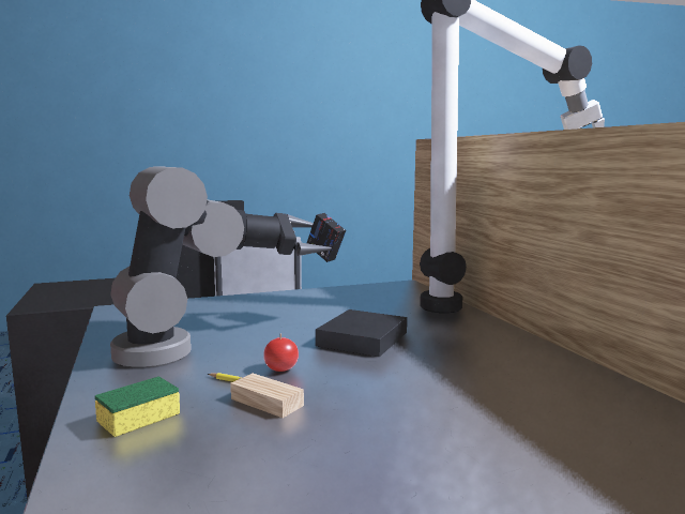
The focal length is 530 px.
> Which is the more distant of the box @ x=326, y=236 and the sponge @ x=136, y=405? Reply in plain English.
The box lies farther out.
> What's the camera depth reading for point x=242, y=231? Reply in plain English.
It's roughly 108 cm from the lens.
> what is distance of the block @ x=268, y=394 to the camera
Reply in plain English.
That's 79 cm.
> Does point x=299, y=365 fall at a range of less than 50 cm from the camera? Reply YES or NO.
NO
> Depth reading at point x=168, y=191? Reply in plain English.
Roughly 94 cm.
